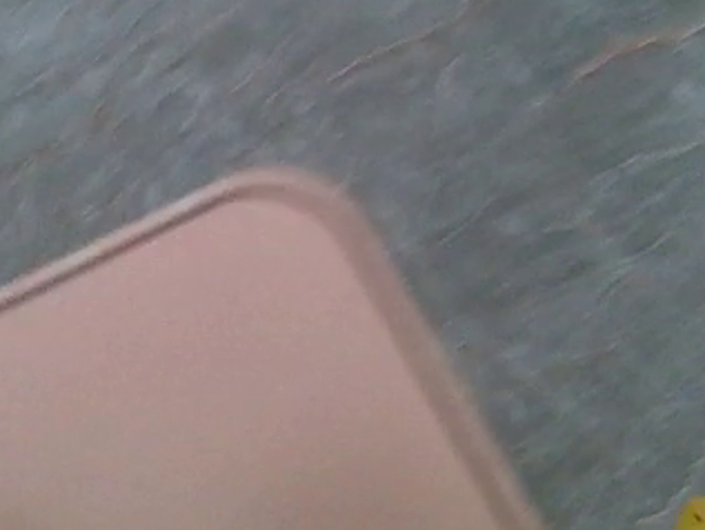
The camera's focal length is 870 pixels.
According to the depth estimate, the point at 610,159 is 0.219 metres from the camera.
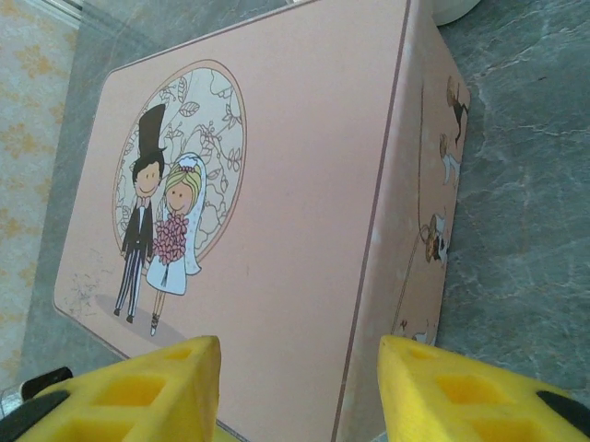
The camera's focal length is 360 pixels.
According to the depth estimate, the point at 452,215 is 0.178 metres from the camera.
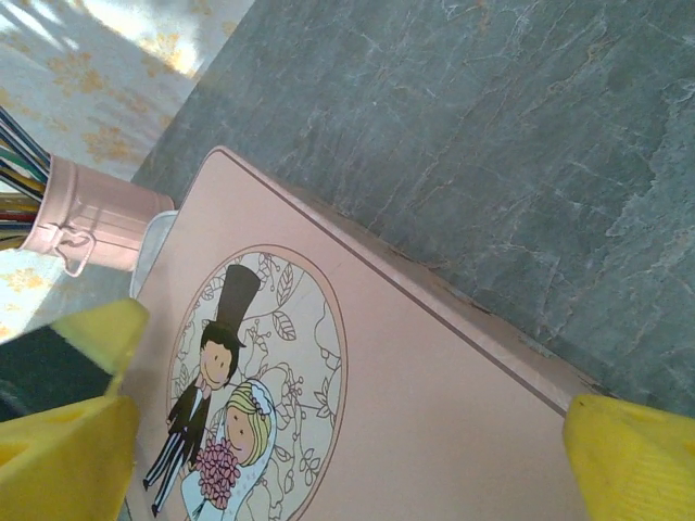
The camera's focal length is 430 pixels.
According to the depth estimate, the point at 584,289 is 0.178 metres from the camera.
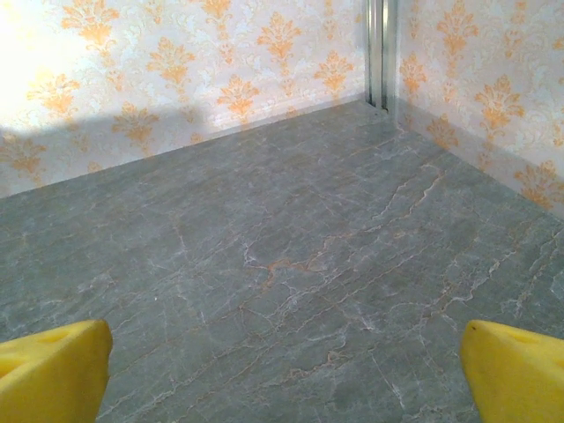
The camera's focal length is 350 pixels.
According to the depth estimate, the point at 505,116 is 0.341 metres from the camera.
